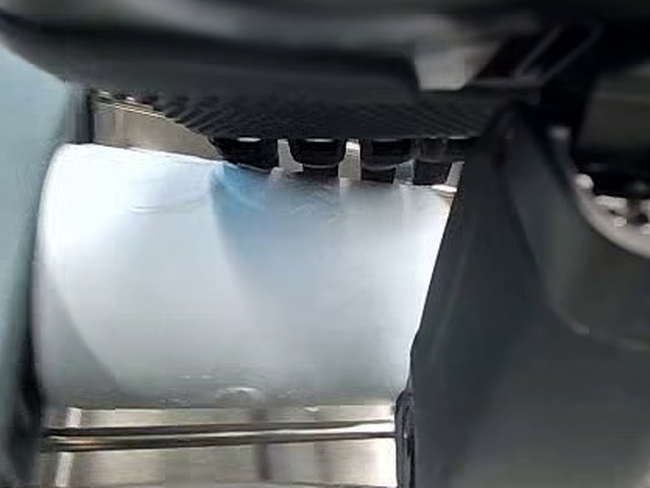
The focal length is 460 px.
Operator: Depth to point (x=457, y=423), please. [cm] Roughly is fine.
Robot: 6 cm
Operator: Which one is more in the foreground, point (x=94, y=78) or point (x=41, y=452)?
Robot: point (x=94, y=78)
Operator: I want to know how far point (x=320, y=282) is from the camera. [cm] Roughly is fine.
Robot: 10 cm
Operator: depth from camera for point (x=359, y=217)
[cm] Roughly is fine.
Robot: 11 cm
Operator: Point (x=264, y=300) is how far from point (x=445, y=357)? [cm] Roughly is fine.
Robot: 5 cm
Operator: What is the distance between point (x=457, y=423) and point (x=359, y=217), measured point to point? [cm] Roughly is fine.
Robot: 6 cm
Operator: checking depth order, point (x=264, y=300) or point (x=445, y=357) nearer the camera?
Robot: point (x=445, y=357)
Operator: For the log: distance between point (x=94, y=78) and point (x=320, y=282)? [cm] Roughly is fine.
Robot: 6 cm
